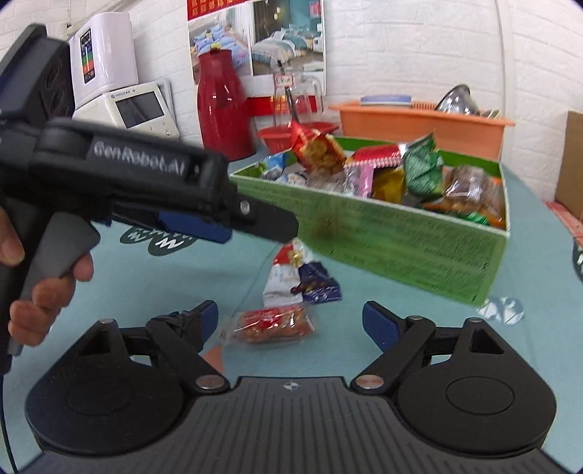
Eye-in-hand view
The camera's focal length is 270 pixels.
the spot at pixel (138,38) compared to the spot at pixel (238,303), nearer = spot at pixel (238,303)
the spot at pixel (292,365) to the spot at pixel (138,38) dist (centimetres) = 106.5
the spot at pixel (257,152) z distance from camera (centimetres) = 68.1
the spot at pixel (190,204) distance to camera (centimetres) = 9.2
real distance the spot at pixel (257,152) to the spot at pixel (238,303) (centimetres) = 53.7
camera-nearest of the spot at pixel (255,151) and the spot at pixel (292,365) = spot at pixel (292,365)
